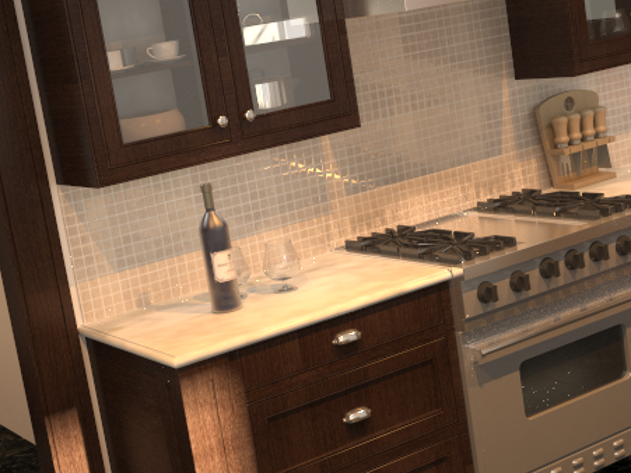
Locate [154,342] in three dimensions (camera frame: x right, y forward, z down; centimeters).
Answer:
(-44, 336, 29)

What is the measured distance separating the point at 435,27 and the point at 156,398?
1763 millimetres

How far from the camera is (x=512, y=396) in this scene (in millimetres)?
3843

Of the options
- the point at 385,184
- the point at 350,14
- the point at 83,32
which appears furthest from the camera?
the point at 385,184

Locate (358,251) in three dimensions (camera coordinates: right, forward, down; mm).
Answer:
(143, 4110, 48)

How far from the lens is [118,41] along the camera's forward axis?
337 centimetres

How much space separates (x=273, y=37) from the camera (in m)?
3.65

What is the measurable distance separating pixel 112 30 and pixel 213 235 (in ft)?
2.10

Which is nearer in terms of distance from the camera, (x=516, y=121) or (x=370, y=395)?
(x=370, y=395)

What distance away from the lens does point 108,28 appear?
11.0ft

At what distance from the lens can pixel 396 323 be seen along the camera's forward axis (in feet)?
11.8

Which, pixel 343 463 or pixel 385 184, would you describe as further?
pixel 385 184

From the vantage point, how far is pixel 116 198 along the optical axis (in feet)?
12.2

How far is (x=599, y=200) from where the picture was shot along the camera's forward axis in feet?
14.0

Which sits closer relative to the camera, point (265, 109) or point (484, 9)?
point (265, 109)

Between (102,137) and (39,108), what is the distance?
321 mm

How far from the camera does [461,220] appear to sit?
14.3ft

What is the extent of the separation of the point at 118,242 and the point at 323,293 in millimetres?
652

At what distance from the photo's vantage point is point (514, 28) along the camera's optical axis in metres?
4.53

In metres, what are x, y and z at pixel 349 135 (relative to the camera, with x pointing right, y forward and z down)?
(0.11, 4.18, -0.34)

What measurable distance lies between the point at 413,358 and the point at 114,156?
3.45 ft

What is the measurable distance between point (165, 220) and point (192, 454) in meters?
0.87

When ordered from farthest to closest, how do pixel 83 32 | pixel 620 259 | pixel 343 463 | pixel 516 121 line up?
pixel 516 121 → pixel 620 259 → pixel 343 463 → pixel 83 32
